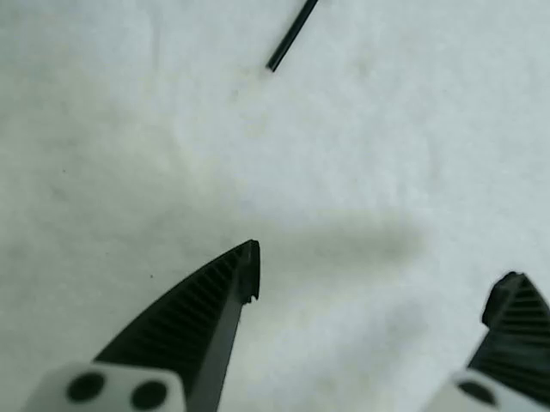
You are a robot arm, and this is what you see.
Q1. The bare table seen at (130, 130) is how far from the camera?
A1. 14.6 cm

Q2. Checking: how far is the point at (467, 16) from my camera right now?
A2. 14.4 cm

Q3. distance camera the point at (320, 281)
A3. 14.6 cm

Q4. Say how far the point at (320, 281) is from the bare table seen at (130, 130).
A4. 9.1 cm

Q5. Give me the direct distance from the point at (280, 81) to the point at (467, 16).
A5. 7.3 cm

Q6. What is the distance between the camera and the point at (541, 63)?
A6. 14.4 cm

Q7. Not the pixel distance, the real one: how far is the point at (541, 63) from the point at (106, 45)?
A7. 16.2 cm

